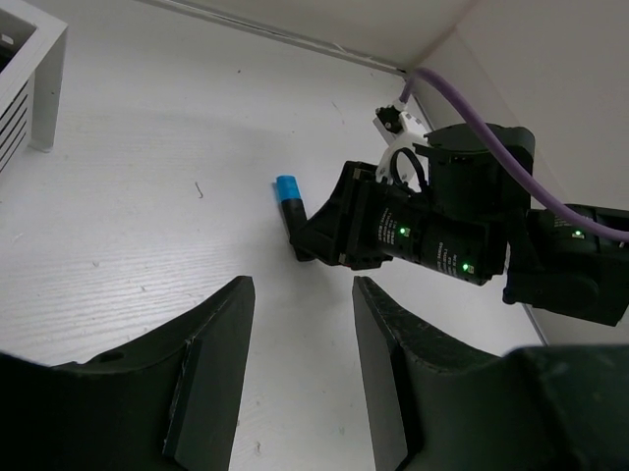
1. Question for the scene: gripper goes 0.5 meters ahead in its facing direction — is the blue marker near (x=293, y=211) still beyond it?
No
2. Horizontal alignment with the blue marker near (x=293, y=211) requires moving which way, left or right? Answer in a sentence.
Compared with the jaws, the blue marker near (x=293, y=211) is off to the left.
